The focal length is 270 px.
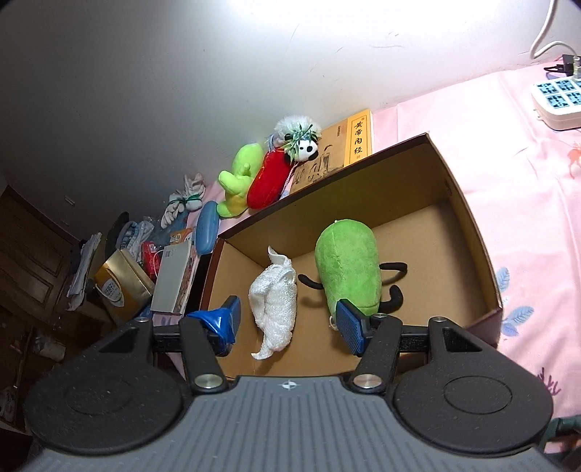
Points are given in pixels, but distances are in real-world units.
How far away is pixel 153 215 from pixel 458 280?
1.209m

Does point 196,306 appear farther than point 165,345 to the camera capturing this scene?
Yes

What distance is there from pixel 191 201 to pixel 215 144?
0.703ft

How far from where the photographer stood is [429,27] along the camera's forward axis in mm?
332

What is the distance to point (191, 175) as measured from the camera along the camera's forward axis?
0.851 meters

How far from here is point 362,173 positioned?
0.304 m

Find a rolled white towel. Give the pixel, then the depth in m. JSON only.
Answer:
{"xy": [274, 309], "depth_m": 0.344}

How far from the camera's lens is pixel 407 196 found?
32.2 centimetres

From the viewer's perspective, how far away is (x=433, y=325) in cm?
8.0

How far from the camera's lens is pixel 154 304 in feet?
2.346

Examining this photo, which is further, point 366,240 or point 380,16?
point 380,16

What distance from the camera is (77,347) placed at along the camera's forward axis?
170.7 cm

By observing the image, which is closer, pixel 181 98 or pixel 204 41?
pixel 204 41

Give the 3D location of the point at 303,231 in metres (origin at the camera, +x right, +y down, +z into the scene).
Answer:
(0.018, -0.008, 0.387)

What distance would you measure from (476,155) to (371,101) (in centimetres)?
28.0

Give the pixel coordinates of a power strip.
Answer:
(556,98)

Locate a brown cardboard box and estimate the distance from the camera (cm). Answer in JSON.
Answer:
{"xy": [483, 254], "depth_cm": 16.1}

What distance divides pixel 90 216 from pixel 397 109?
173.3 centimetres

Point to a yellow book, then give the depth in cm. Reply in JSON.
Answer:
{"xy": [360, 140], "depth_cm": 48.6}

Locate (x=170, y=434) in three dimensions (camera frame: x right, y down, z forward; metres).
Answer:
(-0.023, 0.037, 0.037)

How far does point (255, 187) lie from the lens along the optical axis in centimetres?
57.6

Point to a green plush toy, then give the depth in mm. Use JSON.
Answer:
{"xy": [349, 269], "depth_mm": 286}
